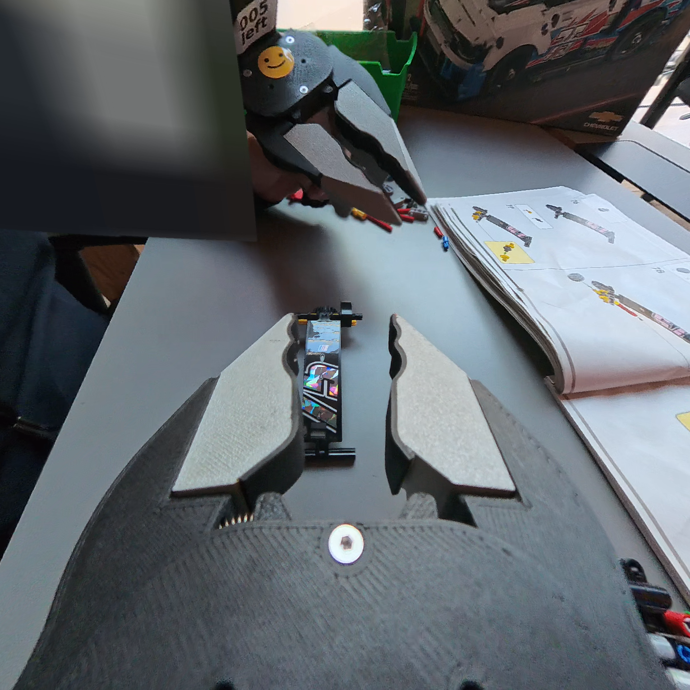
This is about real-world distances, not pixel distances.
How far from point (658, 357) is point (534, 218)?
19.6 centimetres

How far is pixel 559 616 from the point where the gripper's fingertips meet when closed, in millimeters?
127

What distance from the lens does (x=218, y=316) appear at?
0.798ft

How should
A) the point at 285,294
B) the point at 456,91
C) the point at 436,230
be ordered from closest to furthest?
1. the point at 285,294
2. the point at 436,230
3. the point at 456,91

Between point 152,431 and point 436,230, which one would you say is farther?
point 436,230

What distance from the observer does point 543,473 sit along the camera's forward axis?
0.216 ft

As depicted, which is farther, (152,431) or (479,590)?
(152,431)

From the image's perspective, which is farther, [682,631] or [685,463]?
[685,463]

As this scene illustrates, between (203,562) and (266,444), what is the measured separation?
2.7 centimetres

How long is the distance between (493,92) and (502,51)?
1.94 inches

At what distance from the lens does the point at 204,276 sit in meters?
0.273

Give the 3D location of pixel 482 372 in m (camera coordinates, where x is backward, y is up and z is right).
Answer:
(-0.211, -0.020, 0.100)

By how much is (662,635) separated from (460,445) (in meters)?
0.138

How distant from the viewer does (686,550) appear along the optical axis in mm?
144

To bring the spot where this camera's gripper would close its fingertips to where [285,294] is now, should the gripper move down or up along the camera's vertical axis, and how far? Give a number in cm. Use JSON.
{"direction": "up", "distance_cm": 3.2}

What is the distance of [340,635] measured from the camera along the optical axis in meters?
0.040

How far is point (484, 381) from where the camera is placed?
0.677ft

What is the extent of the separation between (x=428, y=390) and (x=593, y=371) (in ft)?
0.556

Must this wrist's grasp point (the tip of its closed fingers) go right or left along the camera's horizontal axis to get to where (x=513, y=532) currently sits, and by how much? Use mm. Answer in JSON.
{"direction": "right", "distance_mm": 32}

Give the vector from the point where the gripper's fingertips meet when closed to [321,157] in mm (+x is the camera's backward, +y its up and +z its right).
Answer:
(-47, 116, -16)

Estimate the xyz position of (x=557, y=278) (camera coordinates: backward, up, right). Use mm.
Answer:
(-248, 57, 182)

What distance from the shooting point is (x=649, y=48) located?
393 mm

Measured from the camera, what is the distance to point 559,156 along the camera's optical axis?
423 millimetres

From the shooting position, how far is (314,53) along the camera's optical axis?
20.8 centimetres

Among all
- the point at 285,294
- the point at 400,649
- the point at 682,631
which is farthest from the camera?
the point at 285,294

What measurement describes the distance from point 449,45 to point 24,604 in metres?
0.772

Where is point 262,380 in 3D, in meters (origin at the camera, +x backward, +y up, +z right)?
(-0.092, -0.011, -0.026)
